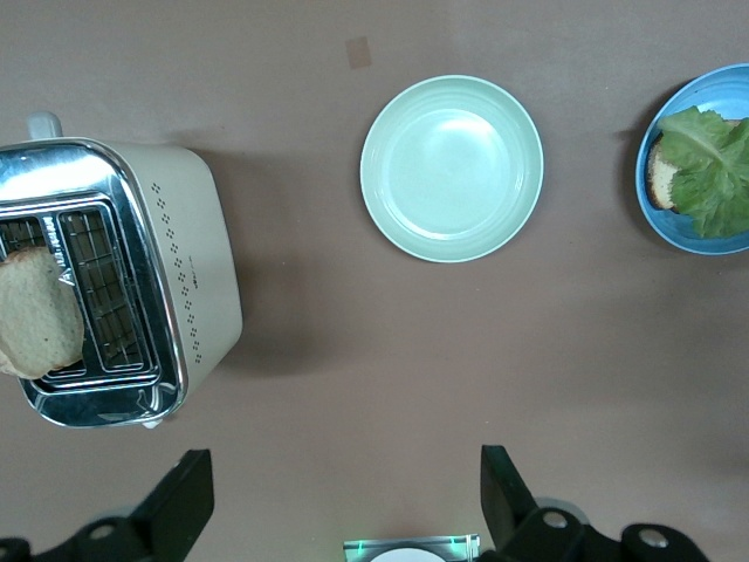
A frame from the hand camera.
How far ahead of the fingertips is the toaster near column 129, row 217, measured along the gripper's pointing direction? (in mm)
Answer: 202 millimeters.
How far ahead of the fingertips is the mint-green plate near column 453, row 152, measured along the gripper's pointing direction? (in mm)
Answer: 355 millimeters.
How far ahead of the fingertips is the slice near column 40, row 313, measured along the gripper's pointing direction? (in mm)
Answer: 208 millimeters.
pointing at the toaster: required horizontal and vertical move
(in mm)
Answer: Left by 187 millimeters; up by 99 millimeters.
Looking at the gripper, is the slice near column 40, row 313 off to its left or its right?
Answer: Left.
Going by the picture from the wrist, should the gripper shift up or shift down to point at the slice near column 40, row 313?
Answer: Up.
I need to point straight at the mint-green plate. How much left/right, how much up/down? (in mm)
Answer: Right by 93 millimeters; up by 179 millimeters.
